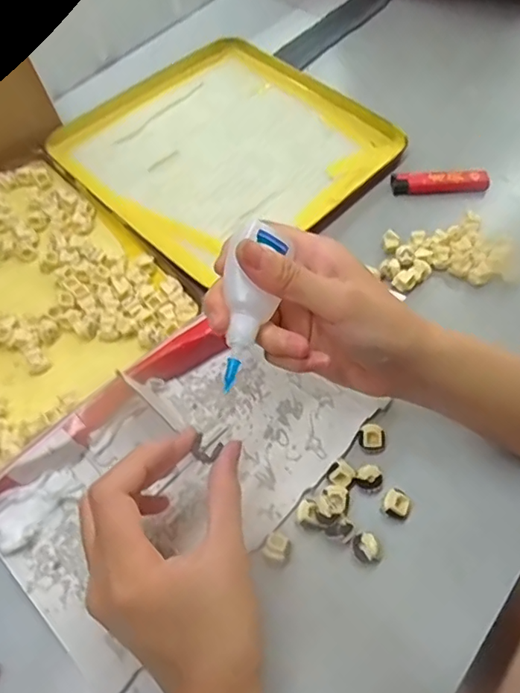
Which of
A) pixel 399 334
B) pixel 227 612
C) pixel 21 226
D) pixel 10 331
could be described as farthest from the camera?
pixel 21 226

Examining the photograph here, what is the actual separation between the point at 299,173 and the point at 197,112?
0.411 ft

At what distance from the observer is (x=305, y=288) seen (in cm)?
26.3

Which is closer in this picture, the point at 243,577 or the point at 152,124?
the point at 243,577

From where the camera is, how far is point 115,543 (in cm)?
21.5

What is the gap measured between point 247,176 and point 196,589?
13.81 inches

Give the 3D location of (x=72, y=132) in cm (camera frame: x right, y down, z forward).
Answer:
(-16.8, -19.2, 47.4)

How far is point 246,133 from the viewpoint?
0.493 meters

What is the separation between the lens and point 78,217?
0.424m

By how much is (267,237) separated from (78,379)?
17.9cm

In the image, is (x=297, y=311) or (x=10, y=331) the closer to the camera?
(x=297, y=311)

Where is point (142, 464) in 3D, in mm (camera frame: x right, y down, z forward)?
(-53, 53, 237)

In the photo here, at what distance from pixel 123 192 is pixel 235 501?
295mm

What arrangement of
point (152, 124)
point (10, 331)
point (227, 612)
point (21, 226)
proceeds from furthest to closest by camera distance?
point (152, 124), point (21, 226), point (10, 331), point (227, 612)

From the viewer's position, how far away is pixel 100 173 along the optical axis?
0.453 meters

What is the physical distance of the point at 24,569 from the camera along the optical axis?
30.0 cm

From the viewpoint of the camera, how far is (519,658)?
16.24 inches

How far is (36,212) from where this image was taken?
425 mm

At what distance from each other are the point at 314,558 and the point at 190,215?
0.920ft

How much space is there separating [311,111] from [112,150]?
19.0 centimetres

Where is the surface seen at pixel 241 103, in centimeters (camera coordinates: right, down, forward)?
(-1.8, -23.5, 51.1)

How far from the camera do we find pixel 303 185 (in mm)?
452

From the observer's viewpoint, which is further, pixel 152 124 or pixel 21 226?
pixel 152 124
